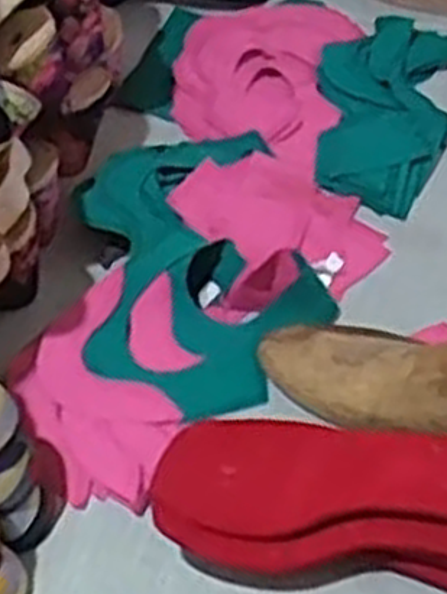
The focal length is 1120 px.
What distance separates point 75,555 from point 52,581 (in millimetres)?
20

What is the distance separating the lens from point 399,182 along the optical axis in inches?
35.22

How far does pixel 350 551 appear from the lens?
676 millimetres

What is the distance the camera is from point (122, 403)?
793 mm

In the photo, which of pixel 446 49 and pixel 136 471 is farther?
pixel 446 49

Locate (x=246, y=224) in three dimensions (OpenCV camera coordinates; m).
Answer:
(0.018, -0.056, 0.867)

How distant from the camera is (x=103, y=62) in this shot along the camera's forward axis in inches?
36.52

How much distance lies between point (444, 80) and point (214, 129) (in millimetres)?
206

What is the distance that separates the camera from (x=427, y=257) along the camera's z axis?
850 millimetres

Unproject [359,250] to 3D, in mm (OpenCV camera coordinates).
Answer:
(105, -36, 864)

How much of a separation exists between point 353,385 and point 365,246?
0.154m

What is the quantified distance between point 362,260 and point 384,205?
0.194 ft

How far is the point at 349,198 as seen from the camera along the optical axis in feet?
2.915

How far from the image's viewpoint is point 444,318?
0.815m

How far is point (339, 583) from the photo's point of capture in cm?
69.7

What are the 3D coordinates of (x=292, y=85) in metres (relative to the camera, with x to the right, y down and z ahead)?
(0.061, -0.185, 0.969)

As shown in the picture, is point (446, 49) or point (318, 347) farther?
point (446, 49)

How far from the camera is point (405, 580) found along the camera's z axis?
27.15 inches

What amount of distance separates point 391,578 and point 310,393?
13.6cm

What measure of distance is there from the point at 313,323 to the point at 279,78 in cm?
26.7

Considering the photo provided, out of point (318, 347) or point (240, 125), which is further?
point (240, 125)
